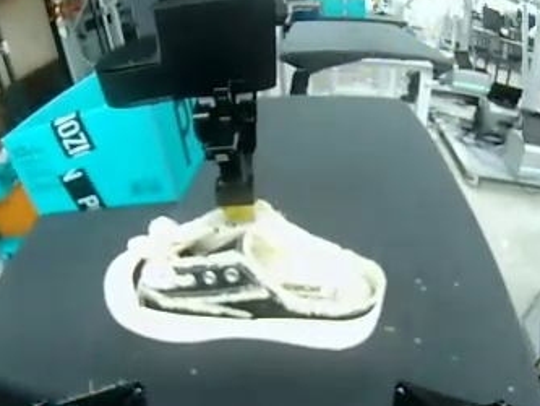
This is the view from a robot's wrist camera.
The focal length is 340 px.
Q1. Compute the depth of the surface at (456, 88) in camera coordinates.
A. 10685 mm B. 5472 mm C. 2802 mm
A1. C

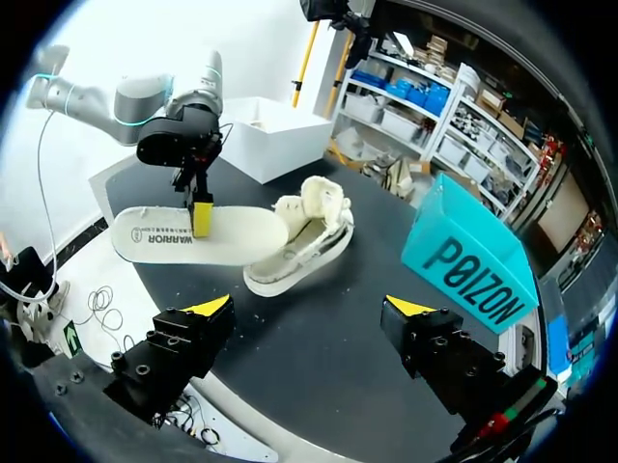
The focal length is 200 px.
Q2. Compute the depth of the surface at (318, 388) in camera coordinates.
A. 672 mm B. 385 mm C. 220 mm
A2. C

